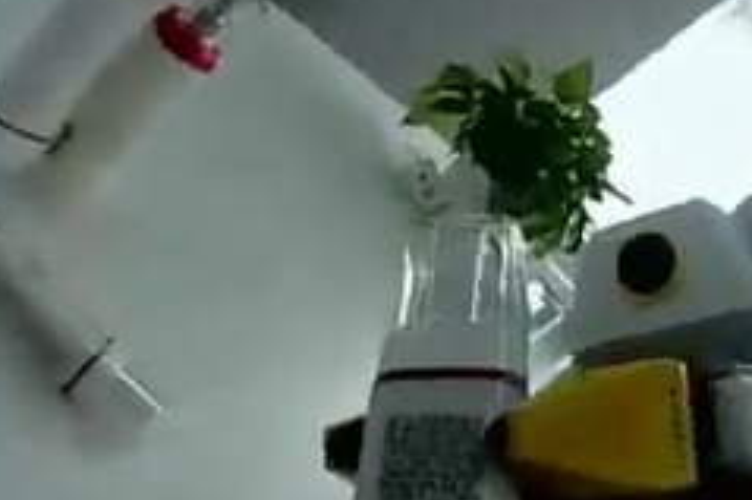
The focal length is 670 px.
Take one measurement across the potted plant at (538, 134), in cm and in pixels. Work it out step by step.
Real span: about 31.7 cm
Endpoints: (474, 66), (598, 199)
Span in the image = sqrt((598 - 474)^2 + (199 - 66)^2) = 182 px
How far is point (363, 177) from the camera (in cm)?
94.9
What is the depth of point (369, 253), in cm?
75.1
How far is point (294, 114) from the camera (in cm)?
85.9
